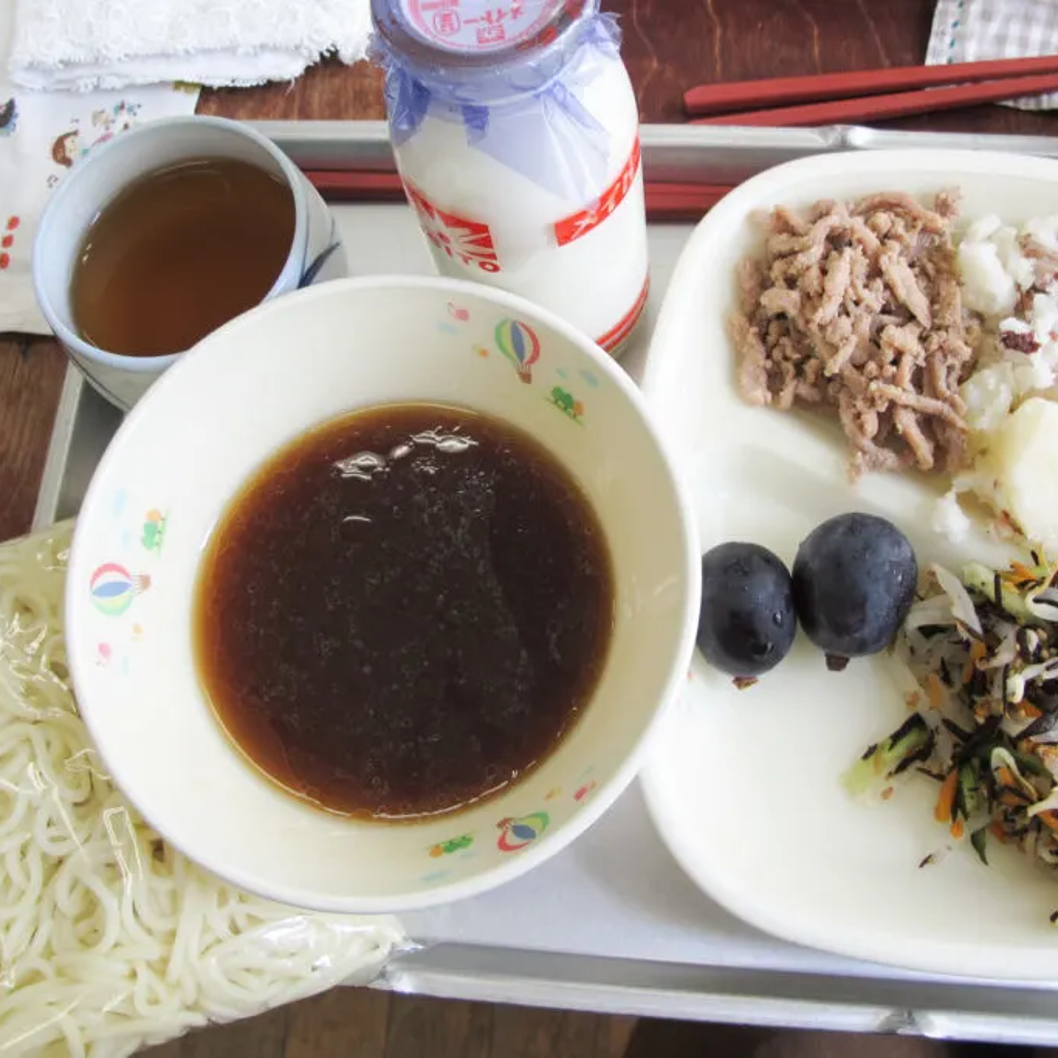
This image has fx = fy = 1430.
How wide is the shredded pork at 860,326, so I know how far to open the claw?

The shredded pork at 860,326 has a width of 6.2 cm.

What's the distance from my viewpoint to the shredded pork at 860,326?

Along the camera's viewing axis, the shredded pork at 860,326 is 37.2 cm out.

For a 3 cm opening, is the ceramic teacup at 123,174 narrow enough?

No.

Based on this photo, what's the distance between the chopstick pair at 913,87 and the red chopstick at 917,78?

As the crow flies, the chopstick pair at 913,87 to the red chopstick at 917,78 is 0.3 cm.

